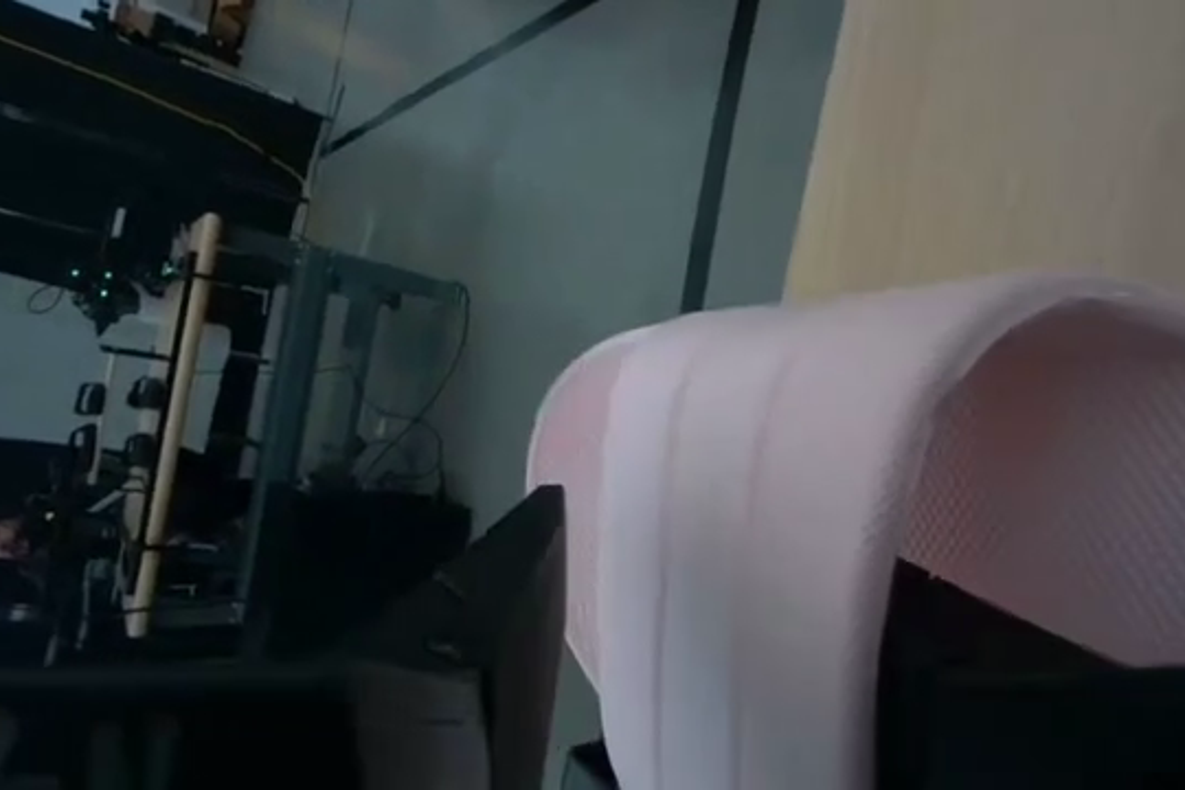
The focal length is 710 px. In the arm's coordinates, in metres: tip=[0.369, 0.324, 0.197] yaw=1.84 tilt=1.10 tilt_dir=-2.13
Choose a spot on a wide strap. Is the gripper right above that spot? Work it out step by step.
Wide strap: at (769, 505)
Spot straight below the gripper: (660, 526)
Error right in the picture ≈ 0.029 m
Error up in the picture ≈ -0.003 m
Picture right, in the arm's axes = (cos(yaw), sin(yaw)) = (cos(1.84), sin(1.84)) = (-0.266, 0.964)
Picture up, in the arm's axes = (-sin(yaw), cos(yaw)) = (-0.964, -0.266)
Move = error right × picture right + error up × picture up = 0.029 × (-0.266, 0.964) + (-0.003) × (-0.964, -0.266) = (-0.005, 0.029) m
New position = tip + move = (0.369, 0.324) + (-0.005, 0.029) = (0.364, 0.353) m
Distance to move = √((-0.005)² + 0.029²) = 0.029 m
Lined up (within 0.02 m)? 0.029 ≥ 0.02, so no
